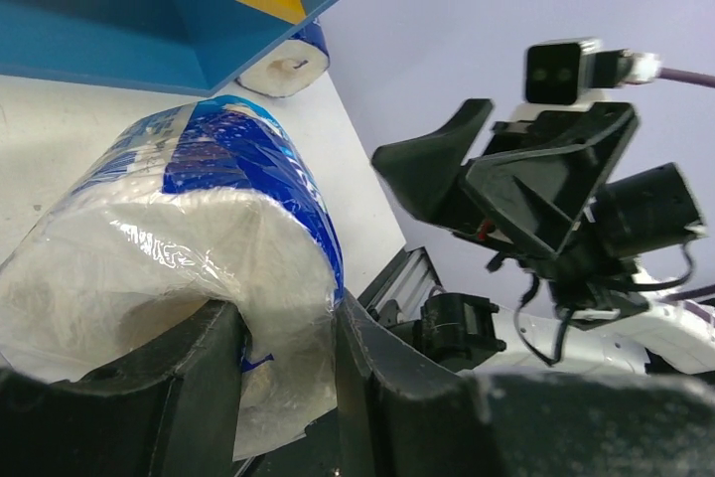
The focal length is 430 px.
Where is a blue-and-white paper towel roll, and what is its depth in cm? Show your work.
Pixel: (289, 69)
Edges: (258, 92), (325, 41)
Size in the image = √((325 - 258)² + (92 - 41)²) = 84 px
True size ≈ 10.1 cm
Depth = focal length × true size / size in the image = 430 × 10.1 / 84 = 51.7 cm
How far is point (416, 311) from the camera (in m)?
0.71
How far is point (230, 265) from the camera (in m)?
0.11
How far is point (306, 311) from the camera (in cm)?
12.2
